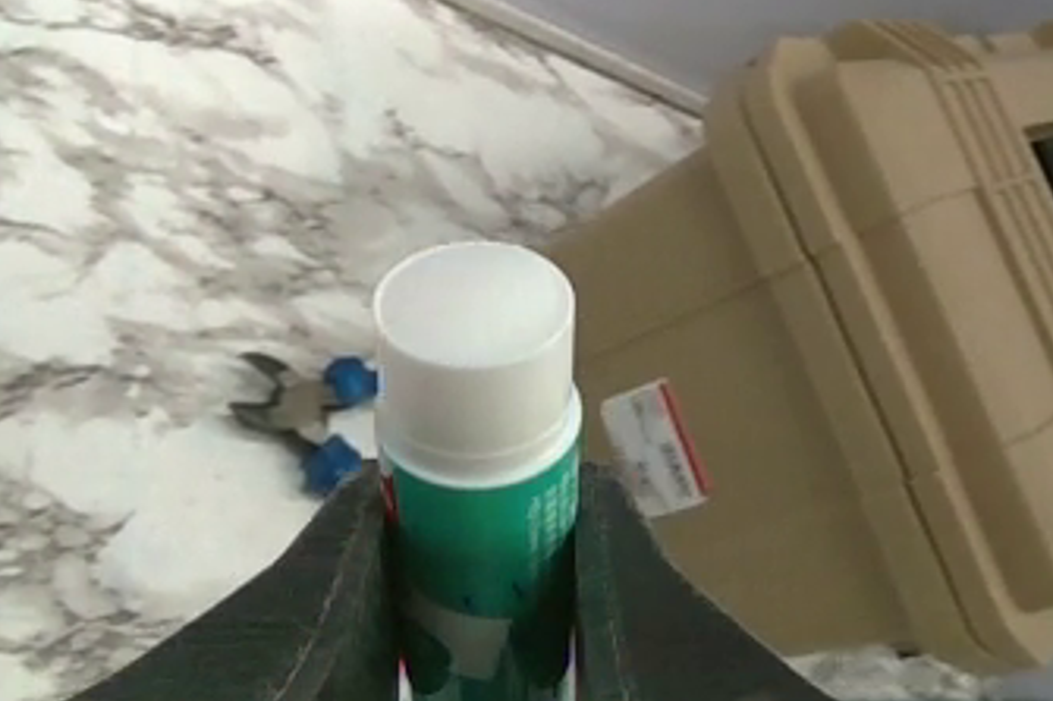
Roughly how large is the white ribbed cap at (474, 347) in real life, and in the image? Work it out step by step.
Physical size ≈ 2.1 cm
Opposite edges: (472, 243), (478, 478)
Apparent size = √((478 − 472)² + (478 − 243)²) = 235 px
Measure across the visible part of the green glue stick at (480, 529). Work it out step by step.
Physical size ≈ 1.7 cm
Opposite edges: (390, 532), (569, 527)
Apparent size = √((569 − 390)² + (532 − 527)²) = 179 px
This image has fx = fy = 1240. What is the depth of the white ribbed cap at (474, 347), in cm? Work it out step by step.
Distance from the camera = focal length × physical size ÷ apparent size = 1240 × 2.1 ÷ 235 = 11.1 cm
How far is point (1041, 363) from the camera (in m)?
0.460
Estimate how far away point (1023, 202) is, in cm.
49.4
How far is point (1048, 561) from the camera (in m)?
0.426
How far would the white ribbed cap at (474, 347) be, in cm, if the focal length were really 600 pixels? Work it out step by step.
Distance from the camera = focal length × physical size ÷ apparent size = 600 × 2.1 ÷ 235 = 5.4 cm
